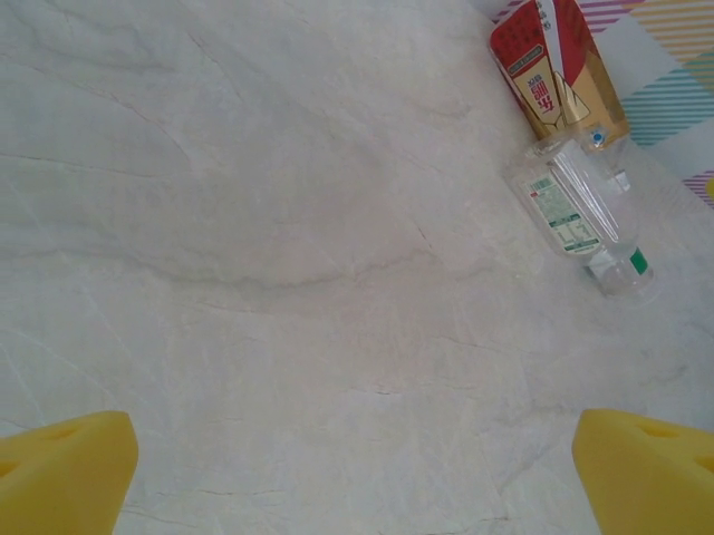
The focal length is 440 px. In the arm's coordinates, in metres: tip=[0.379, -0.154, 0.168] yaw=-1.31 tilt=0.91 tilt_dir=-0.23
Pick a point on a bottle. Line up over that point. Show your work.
Bottle: pixel (571, 192)
Spot straight below the gripper: (195, 422)
Error right in the image: about 0.256 m
Error up in the image: about 0.168 m
Image right, in the arm's axes = (cos(yaw), sin(yaw)) = (cos(-1.31), sin(-1.31)) = (0.258, -0.966)
Image up, in the arm's axes = (-sin(yaw), cos(yaw)) = (0.966, 0.258)
Move = error right * image right + error up * image up = 0.256 * (0.258, -0.966) + 0.168 * (0.966, 0.258) = (0.228, -0.204) m
Target = tip + move = (0.379, -0.154) + (0.228, -0.204) = (0.607, -0.358) m
Distance to move = sqrt(0.228^2 + (-0.204)^2) = 0.306 m
Lined up already (within 0.02 m)? 0.306 >= 0.02, so no
